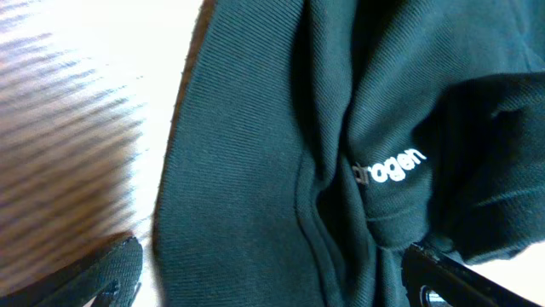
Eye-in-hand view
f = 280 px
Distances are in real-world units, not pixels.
[INFO] direct distance the spot at pixel (333, 271)–the spot at pixel (195, 170): 7.5 cm
[INFO] the spot at pixel (123, 147) distance to camera: 9.3 cm
[INFO] foreground pick, the spot at pixel (333, 271) vs the spot at pixel (410, 288): the spot at pixel (410, 288)
[INFO] point-to-point distance the spot at pixel (33, 117)–the spot at pixel (379, 232): 12.9 cm
[INFO] viewer distance to the spot at pixel (33, 117): 8.1 cm
